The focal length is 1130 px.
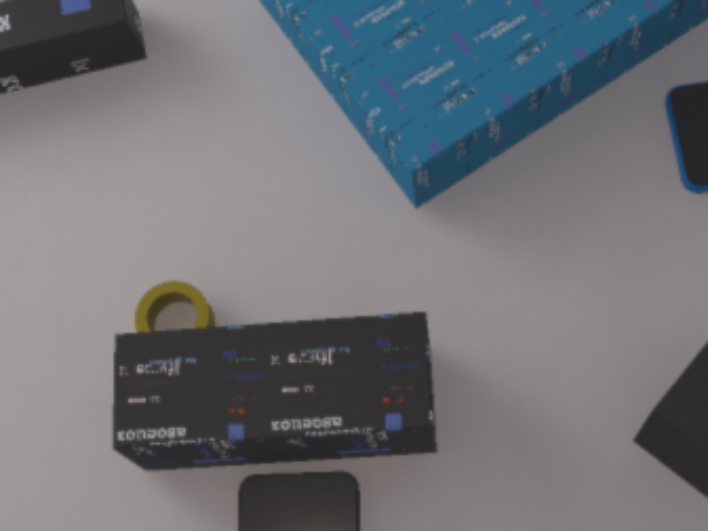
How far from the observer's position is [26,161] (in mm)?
777

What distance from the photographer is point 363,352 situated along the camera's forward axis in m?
0.632

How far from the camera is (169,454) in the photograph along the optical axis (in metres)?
0.647

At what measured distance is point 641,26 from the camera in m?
0.708

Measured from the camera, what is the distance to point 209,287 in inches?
28.77

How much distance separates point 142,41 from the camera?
31.23 inches
